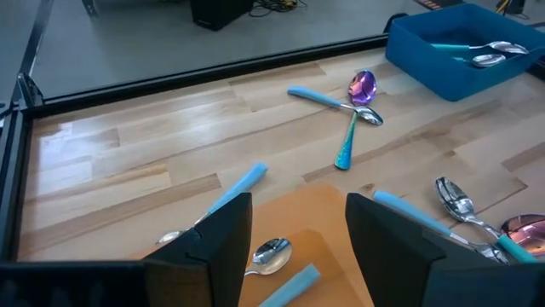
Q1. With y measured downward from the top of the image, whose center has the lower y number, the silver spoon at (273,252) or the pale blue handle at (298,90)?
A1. the pale blue handle

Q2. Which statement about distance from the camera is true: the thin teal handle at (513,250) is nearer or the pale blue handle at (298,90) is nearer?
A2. the thin teal handle is nearer

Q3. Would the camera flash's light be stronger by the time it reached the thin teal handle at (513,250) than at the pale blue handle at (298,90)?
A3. yes

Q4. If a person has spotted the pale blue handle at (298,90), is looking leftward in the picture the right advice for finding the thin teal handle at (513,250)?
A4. no

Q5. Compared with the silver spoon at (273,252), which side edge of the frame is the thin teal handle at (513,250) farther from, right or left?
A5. left

